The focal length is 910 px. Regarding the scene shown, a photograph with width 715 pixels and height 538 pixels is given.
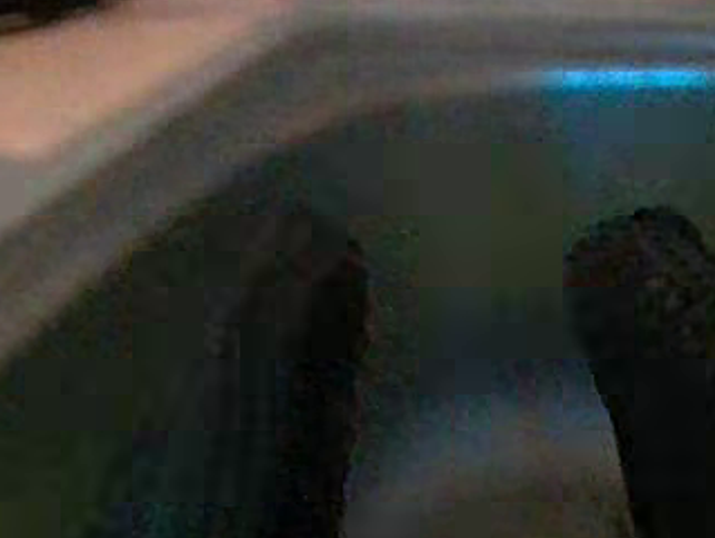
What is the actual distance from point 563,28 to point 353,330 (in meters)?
0.274

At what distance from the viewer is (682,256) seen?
8.7 centimetres

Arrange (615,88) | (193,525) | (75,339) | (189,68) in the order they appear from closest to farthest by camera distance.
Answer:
(193,525)
(75,339)
(615,88)
(189,68)

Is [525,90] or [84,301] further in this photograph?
[525,90]

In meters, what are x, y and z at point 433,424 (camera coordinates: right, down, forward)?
(0.028, 0.058, 0.344)

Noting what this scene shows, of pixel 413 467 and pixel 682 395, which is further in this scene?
pixel 413 467

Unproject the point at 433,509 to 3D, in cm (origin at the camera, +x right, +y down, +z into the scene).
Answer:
(2.8, 8.8, 34.1)

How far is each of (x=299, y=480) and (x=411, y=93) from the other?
25.7 cm

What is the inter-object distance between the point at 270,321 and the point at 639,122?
252 millimetres

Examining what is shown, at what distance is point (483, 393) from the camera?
34.6 cm

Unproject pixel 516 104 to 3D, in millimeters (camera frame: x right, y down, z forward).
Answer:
(55, -58, 309)

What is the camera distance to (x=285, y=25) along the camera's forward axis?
0.370 m

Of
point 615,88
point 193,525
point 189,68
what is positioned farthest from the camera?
point 189,68

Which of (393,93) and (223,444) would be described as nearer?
(223,444)

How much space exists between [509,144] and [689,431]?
9.86 inches

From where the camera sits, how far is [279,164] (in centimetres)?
29.2

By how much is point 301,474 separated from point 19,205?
0.730 feet

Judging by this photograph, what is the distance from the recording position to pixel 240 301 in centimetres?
7.9

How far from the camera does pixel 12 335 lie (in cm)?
21.7

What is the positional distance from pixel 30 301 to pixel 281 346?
0.553 ft

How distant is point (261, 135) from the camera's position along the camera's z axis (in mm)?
295

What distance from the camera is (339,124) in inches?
12.00

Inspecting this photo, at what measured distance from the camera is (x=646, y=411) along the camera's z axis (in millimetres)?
77
